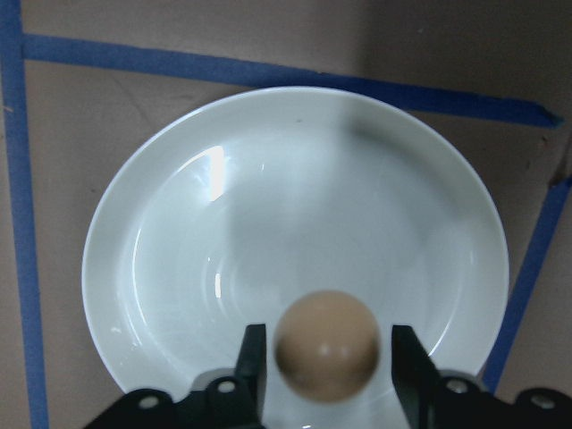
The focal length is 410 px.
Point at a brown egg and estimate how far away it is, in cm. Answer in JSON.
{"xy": [326, 337], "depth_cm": 13.5}
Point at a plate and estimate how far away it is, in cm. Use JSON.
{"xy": [274, 196], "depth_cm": 18.0}
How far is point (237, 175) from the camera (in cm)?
17.7
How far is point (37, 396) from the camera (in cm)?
22.1
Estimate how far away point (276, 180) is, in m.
0.178
